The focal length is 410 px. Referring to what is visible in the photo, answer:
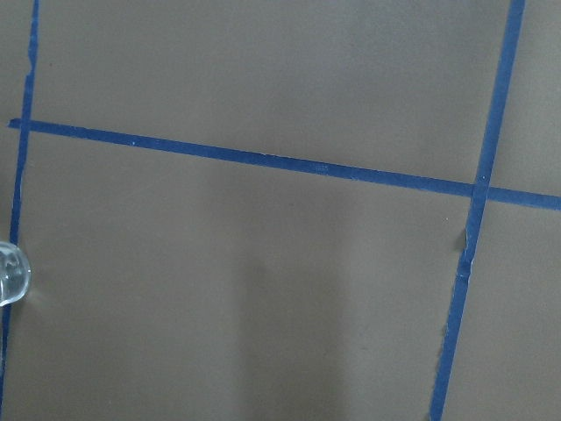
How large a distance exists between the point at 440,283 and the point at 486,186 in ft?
0.269

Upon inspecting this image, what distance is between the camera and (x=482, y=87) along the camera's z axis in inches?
11.90

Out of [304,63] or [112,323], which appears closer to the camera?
[304,63]

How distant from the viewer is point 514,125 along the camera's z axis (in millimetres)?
300

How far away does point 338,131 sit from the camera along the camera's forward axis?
324 millimetres

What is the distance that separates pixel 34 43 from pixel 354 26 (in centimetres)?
28.9

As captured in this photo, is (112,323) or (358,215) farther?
(112,323)

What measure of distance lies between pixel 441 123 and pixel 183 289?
0.832 ft

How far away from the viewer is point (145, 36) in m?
0.350

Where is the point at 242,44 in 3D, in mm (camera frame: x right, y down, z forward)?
(-32, -136, 334)

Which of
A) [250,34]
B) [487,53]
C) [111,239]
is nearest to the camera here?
[487,53]

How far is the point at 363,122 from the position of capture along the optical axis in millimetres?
320

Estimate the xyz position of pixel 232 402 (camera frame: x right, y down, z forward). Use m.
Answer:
(-0.043, 0.169, 0.354)

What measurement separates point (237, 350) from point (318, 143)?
189mm

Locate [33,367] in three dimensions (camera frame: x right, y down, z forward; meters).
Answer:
(-0.240, 0.153, 0.392)

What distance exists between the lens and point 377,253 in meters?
0.324

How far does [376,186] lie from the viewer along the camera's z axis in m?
0.321

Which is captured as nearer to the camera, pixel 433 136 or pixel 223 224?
pixel 433 136

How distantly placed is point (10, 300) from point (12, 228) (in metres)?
0.068

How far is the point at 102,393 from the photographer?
379 millimetres

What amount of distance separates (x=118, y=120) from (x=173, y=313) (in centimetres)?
17.8

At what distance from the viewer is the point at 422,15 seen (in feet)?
1.008

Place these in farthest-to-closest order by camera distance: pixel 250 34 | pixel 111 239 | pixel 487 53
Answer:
pixel 111 239 → pixel 250 34 → pixel 487 53
